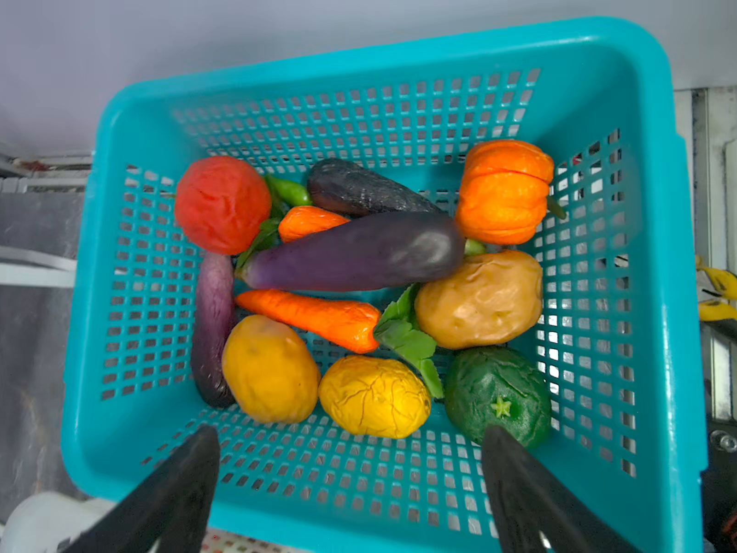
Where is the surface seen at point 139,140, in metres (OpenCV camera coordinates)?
(-0.174, -0.096, 0.221)

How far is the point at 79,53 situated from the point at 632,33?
1.214 ft

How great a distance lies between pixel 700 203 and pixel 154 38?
419 mm

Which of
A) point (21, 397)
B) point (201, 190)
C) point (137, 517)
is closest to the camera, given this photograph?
point (137, 517)

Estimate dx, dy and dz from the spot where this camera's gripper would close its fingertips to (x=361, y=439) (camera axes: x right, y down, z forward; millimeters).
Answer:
(1, 63, 134)

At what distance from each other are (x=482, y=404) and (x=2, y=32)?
42.2 cm

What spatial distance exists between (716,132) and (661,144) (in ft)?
0.52

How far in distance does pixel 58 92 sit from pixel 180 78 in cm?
17.8

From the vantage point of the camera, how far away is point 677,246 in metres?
0.15

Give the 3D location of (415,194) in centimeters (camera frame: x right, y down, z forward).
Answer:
(3.7, -6.2, 24.9)

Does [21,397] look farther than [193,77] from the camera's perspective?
Yes

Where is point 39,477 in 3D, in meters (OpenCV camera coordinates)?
(-0.365, 0.208, 0.328)

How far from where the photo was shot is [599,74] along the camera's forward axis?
17.3cm

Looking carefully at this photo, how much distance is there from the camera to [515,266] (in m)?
0.21

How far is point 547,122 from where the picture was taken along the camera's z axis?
21.0cm

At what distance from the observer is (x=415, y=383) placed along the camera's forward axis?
22.3 centimetres

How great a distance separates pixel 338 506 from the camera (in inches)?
6.99

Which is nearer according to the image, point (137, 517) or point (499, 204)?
point (137, 517)

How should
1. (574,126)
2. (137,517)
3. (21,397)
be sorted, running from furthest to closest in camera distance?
(21,397) > (574,126) > (137,517)

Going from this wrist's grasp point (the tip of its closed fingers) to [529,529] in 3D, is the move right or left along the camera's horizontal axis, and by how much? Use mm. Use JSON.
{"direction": "right", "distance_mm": 45}

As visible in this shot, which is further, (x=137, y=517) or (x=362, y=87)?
(x=362, y=87)

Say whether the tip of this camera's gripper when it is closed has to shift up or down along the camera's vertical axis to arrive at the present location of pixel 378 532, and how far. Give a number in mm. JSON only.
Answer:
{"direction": "down", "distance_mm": 75}

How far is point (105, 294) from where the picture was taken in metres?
0.21

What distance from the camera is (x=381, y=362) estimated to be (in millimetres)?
231

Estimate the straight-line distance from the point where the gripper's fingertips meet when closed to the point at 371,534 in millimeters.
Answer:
101

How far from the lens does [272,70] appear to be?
193 millimetres

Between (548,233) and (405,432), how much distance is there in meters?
0.16
